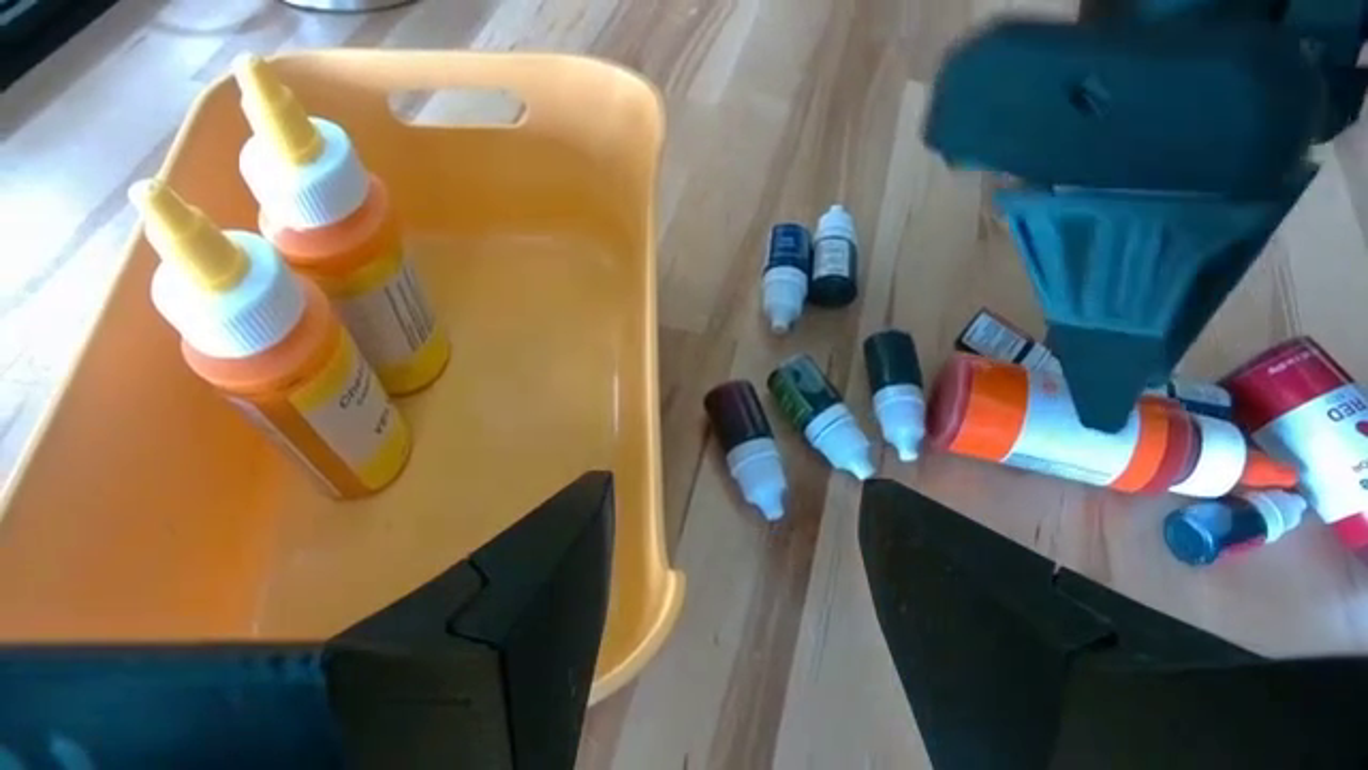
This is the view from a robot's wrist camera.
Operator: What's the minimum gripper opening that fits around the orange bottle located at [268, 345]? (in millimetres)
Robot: 32 millimeters
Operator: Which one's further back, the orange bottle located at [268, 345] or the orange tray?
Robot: The orange tray
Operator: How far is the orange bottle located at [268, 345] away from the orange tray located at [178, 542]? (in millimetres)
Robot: 72 millimeters
